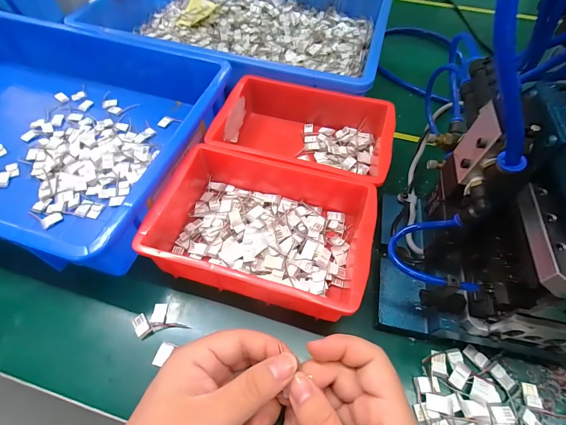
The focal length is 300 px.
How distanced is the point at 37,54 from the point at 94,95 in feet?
0.404

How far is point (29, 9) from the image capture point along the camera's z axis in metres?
0.480

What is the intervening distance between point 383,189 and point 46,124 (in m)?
0.438

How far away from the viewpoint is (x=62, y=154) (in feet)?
1.185

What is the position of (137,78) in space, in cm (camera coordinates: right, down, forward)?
(-21.7, -19.9, 45.5)

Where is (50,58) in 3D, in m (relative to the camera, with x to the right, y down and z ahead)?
(-0.349, -0.231, 0.457)

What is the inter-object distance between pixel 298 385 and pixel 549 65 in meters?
0.263

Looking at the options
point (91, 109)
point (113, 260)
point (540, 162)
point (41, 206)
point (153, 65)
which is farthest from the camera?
point (153, 65)

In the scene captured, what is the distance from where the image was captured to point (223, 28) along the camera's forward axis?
502 mm

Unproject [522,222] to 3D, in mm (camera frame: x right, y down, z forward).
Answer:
(157, 6, 199)

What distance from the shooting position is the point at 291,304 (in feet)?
0.887

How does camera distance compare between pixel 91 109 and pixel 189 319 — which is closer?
pixel 189 319

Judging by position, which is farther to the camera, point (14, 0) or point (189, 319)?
point (14, 0)

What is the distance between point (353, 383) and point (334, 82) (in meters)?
0.323

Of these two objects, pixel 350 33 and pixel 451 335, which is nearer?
pixel 451 335

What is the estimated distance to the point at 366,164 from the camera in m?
0.371

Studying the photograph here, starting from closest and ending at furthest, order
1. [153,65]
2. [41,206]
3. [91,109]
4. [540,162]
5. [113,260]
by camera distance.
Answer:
[540,162] → [113,260] → [41,206] → [91,109] → [153,65]

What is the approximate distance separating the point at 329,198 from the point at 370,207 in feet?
0.221

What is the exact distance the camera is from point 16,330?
10.73 inches

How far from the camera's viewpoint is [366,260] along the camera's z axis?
257 millimetres

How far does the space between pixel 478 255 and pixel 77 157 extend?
0.437m

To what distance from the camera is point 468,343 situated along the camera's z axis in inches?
10.83

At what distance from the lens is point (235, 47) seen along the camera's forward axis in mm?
500
